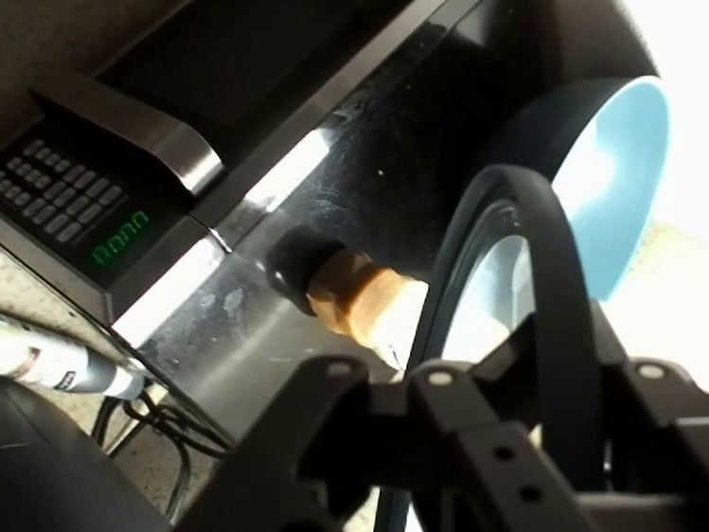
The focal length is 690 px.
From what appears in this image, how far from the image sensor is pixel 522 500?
0.281ft

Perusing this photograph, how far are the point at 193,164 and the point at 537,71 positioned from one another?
1.321 feet

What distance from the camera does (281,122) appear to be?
0.522m

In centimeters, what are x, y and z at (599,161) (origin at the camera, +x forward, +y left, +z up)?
(73.9, -26.9, 11.5)

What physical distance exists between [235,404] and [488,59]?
0.385 m

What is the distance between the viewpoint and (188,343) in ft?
1.668

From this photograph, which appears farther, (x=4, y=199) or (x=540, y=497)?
(x=4, y=199)

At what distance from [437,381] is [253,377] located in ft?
1.523

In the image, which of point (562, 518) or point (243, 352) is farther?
point (243, 352)

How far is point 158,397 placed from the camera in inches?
33.60

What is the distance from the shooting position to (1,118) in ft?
2.123

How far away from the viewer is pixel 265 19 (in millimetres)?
622

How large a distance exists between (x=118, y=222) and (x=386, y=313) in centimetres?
20.0

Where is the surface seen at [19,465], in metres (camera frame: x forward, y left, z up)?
(0.573, 0.259, -0.156)

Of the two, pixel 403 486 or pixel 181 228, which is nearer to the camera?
pixel 403 486

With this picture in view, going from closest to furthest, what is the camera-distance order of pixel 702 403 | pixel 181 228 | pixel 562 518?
pixel 562 518
pixel 702 403
pixel 181 228

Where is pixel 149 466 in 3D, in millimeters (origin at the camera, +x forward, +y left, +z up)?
(836, 236, -233)

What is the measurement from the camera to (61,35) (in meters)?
0.655

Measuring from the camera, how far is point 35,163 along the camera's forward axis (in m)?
0.580

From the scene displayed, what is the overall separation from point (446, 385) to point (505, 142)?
0.545 metres

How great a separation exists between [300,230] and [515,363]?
0.419 metres

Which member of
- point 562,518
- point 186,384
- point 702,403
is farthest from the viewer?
point 186,384

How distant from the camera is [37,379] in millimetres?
710
